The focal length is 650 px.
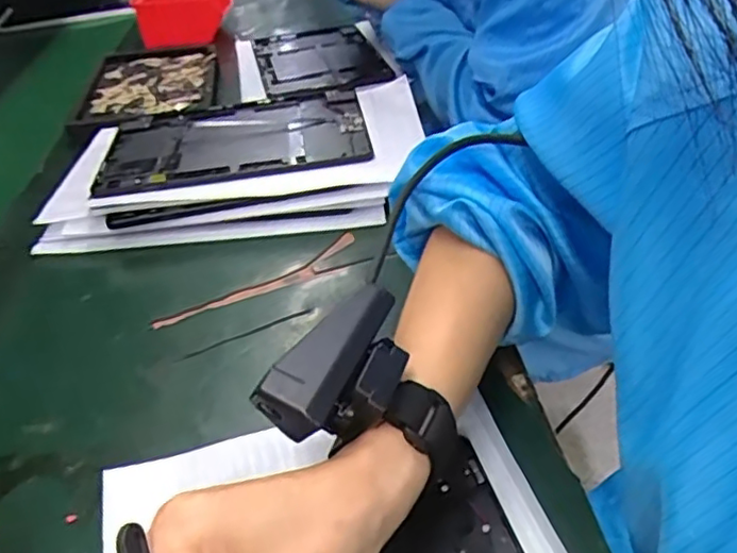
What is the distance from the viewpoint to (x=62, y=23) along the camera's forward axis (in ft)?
3.790

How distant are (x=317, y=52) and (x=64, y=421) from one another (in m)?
0.664

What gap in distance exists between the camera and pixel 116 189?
0.537 m

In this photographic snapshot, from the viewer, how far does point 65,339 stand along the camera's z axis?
43.6cm

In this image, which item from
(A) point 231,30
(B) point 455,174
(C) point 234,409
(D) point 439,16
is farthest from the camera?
(A) point 231,30

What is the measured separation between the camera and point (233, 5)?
1.042 meters

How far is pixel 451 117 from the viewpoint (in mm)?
717

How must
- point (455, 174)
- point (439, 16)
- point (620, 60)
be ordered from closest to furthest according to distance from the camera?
point (620, 60), point (455, 174), point (439, 16)

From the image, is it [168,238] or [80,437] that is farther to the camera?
[168,238]

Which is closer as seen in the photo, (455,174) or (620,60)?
(620,60)

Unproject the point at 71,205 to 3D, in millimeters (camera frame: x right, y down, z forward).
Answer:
(-248, -59, 546)

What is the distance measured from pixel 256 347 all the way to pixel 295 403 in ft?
0.555

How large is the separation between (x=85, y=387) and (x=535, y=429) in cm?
26.6

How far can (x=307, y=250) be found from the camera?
0.506 m

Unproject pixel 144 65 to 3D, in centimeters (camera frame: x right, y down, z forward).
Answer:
(-29.1, -27.4, 84.8)

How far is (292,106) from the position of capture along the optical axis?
25.81 inches

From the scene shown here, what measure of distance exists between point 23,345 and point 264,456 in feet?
0.683

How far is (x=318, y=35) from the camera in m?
0.956

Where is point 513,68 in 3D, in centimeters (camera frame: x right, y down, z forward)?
(13.9, -19.9, 62.7)

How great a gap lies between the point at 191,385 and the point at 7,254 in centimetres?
23.8

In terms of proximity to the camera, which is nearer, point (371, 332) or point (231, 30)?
point (371, 332)

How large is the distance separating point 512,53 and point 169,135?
1.106ft

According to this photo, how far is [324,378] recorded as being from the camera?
0.260 metres
